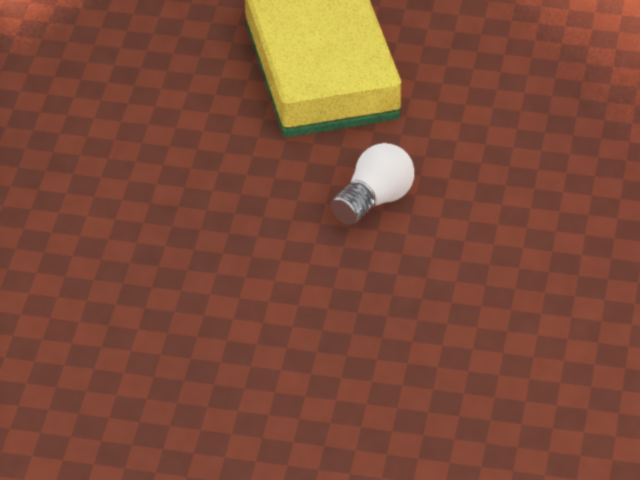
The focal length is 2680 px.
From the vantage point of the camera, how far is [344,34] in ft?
4.694

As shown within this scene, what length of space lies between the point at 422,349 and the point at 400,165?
0.353ft

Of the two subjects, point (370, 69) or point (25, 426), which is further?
point (370, 69)

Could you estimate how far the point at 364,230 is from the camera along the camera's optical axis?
136.0 centimetres

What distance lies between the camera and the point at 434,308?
1320 millimetres

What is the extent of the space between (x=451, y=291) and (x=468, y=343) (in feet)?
0.120

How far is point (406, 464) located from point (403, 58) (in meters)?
0.293

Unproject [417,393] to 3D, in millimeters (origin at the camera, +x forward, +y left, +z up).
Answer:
(1279, -47, -73)

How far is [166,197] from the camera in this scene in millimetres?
1380

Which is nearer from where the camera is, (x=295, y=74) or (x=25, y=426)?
(x=25, y=426)

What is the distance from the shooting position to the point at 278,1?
57.16 inches

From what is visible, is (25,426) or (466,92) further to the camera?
(466,92)

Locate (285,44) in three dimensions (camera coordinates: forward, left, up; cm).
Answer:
(142.5, 1.8, 10.4)

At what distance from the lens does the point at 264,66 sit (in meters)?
1.435

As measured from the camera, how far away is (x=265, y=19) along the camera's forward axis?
4.727ft

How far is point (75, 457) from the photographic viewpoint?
125.2 cm

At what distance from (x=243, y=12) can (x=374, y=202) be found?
18.5 centimetres
